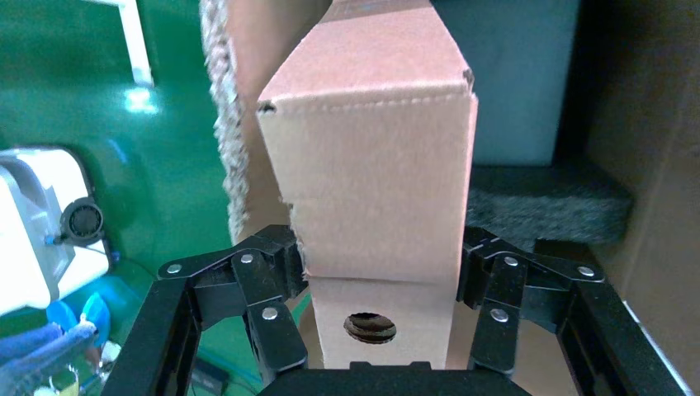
Prompt: Less than 20 centimeters between the lens and the surface at x=567, y=241? Reply YES or NO.
Response: NO

Prompt: What depth would a depth sensor at the camera report for the surface at x=494, y=124?
Response: around 41.8 centimeters

Prompt: Which object lies further away from the lens, the surface at x=533, y=219 or the surface at x=586, y=320?
Response: the surface at x=533, y=219

Prompt: I want to know how far the surface at x=494, y=144 is from the camera.
Response: around 42.7 centimeters

